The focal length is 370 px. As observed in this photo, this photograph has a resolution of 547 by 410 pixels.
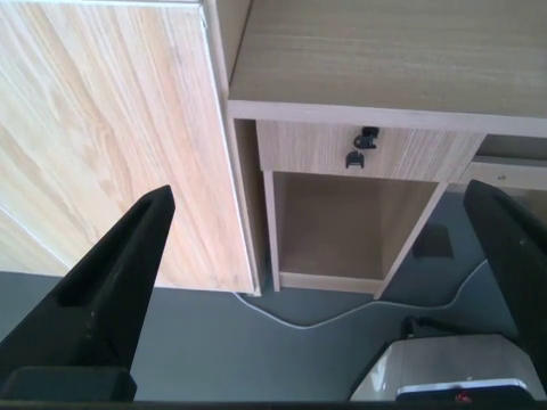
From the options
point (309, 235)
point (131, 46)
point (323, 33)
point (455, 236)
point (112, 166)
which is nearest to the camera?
point (131, 46)

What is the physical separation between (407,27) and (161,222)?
0.520m

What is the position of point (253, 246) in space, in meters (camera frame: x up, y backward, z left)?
(-0.089, -0.782, 0.043)

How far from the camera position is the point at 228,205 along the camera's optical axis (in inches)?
25.12

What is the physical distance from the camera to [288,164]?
552 mm

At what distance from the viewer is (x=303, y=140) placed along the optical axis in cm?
50.7

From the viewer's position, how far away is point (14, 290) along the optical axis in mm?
1071

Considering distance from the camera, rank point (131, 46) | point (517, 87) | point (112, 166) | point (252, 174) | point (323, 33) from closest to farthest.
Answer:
1. point (131, 46)
2. point (517, 87)
3. point (323, 33)
4. point (112, 166)
5. point (252, 174)

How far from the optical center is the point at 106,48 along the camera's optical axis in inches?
15.76

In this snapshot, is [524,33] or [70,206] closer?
[524,33]

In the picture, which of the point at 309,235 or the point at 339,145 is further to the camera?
the point at 309,235

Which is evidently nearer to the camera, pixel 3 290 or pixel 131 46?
pixel 131 46

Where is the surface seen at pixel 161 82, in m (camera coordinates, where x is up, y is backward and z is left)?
(0.140, -0.433, 0.129)

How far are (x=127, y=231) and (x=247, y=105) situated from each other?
0.361 m

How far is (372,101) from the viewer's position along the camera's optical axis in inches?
17.21

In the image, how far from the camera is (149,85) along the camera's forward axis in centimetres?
43.7

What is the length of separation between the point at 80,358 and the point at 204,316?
3.260 ft

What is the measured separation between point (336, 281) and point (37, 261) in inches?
30.50

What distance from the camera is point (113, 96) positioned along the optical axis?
45.6 cm

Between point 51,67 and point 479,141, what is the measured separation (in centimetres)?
52.5

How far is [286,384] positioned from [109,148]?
2.305ft

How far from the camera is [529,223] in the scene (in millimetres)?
103

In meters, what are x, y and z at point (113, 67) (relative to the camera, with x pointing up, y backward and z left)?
(0.152, -0.421, 0.179)
